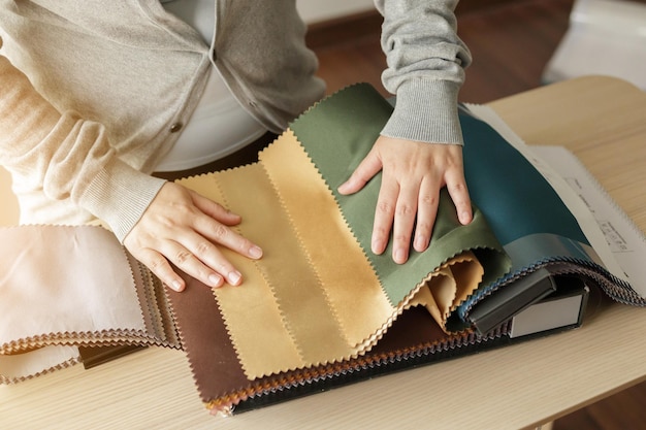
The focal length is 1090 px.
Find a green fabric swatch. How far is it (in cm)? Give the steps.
Position in the image: (344, 154)
Edge pixels: (315, 106), (492, 277)
Apparent size = √((492 - 315)² + (277 - 106)²) = 246 px
Real size ≈ 33.0 cm
Distance = focal length · real size / apparent size = 1090 · 33.0 / 246 = 146.2 cm
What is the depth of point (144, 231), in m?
1.44
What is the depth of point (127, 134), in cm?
161.2
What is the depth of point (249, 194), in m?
1.48
